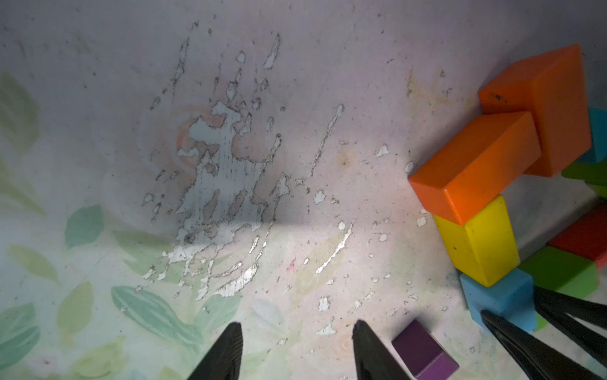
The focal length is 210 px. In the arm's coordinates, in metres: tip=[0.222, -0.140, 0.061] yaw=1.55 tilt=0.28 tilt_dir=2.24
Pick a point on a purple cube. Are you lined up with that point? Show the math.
Purple cube: at (424, 351)
Where the gripper would land: (283, 259)
Gap right in the picture ≈ 0.102 m
Gap up in the picture ≈ -0.074 m
Picture right, in the arm's axes = (cos(yaw), sin(yaw)) = (cos(1.55), sin(1.55)) = (0.021, 1.000)
Picture up, in the arm's axes = (-sin(yaw), cos(yaw)) = (-1.000, 0.021)
Move = gap right × picture right + gap up × picture up = 0.102 × (0.021, 1.000) + (-0.074) × (-1.000, 0.021) = (0.076, 0.100) m
New position = tip + move = (0.222, -0.140) + (0.076, 0.100) = (0.298, -0.040) m
Length of the move = √(0.076² + 0.100²) = 0.126 m
Lined up (within 0.02 m)? 0.126 ≥ 0.02, so no
